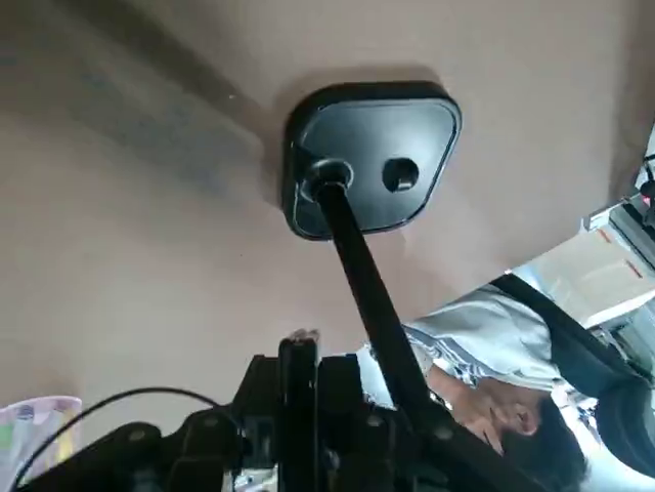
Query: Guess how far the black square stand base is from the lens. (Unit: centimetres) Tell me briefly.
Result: Maybe 26.6 cm.
